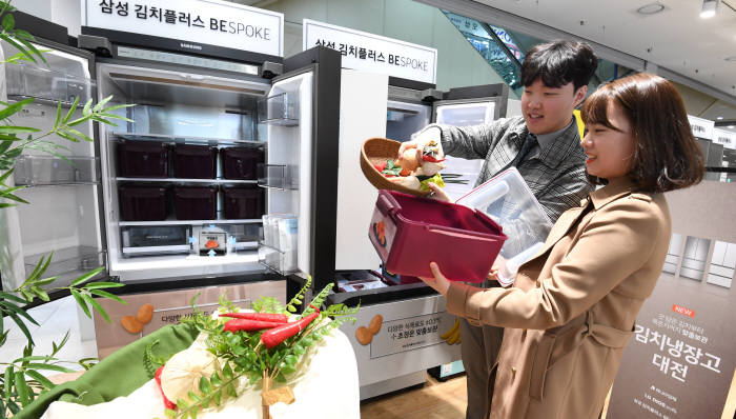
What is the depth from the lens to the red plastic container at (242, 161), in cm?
264.5
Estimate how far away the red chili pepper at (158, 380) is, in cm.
68.4
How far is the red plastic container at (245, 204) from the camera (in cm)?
269.3
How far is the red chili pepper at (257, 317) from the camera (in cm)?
74.8
